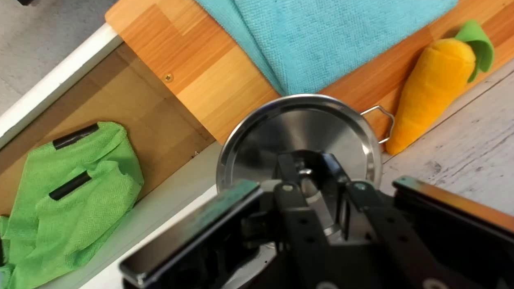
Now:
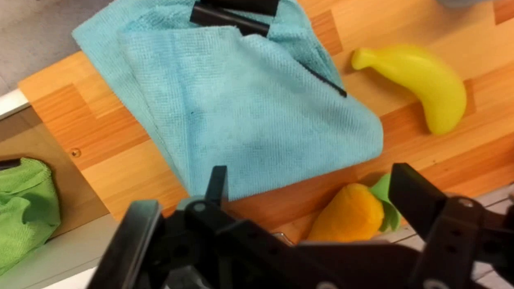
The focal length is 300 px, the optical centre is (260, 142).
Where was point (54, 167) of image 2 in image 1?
[128, 126]
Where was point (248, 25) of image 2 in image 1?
out of view
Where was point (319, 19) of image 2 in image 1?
out of view
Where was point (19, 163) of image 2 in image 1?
[97, 127]
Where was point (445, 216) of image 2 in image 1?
on the gripper
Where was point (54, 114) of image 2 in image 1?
[142, 41]
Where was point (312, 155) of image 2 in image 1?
[394, 18]
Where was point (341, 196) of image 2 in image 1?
[427, 55]
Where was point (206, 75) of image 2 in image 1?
out of view
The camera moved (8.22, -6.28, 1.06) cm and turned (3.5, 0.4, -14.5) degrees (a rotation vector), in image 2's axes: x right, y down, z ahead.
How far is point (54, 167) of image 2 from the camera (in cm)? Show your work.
In image 1: (128, 126)
Lens distortion: small
With the camera's turn undone = (128, 126) rotated by (-3.5, -0.4, 14.5) degrees = (132, 111)
Shift in x = 132 − 54 = 78 px
Pixels from centre = 132 − 260 = -128 px
Depth = (focal length × move right − pixels from centre × move ahead) ÷ shift = (300 × 8.22 − (-128) × 1.06) ÷ 78 = (2466 − (-135.68)) ÷ 78 = 2601.68 ÷ 78 = 33.4 cm
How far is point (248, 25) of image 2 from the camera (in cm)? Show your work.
In image 1: out of view, so can't triangulate
Estimated depth ≈ 19.5 cm
